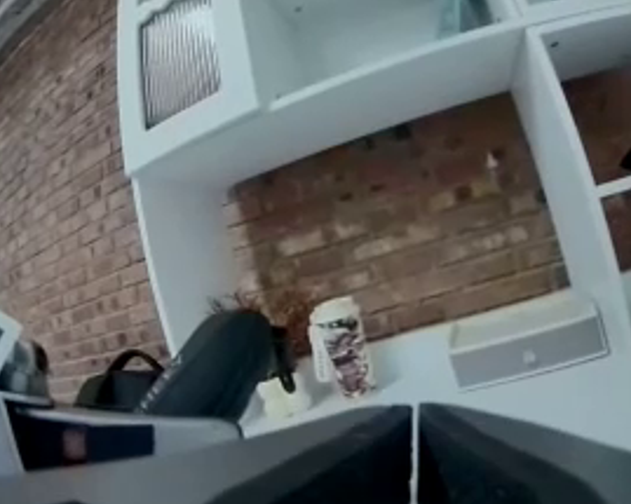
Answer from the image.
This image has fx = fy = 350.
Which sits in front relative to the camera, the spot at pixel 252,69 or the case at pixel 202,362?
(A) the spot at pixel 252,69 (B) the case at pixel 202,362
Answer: (B) the case at pixel 202,362
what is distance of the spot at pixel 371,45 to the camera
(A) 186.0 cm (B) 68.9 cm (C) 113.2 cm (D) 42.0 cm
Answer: (B) 68.9 cm
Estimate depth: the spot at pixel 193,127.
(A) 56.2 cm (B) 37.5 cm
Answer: (A) 56.2 cm
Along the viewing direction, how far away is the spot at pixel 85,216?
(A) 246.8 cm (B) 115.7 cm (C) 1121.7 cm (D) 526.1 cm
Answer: (B) 115.7 cm
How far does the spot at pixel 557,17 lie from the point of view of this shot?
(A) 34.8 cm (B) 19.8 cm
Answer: (A) 34.8 cm
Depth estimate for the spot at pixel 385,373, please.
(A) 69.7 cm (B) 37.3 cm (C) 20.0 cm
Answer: (A) 69.7 cm
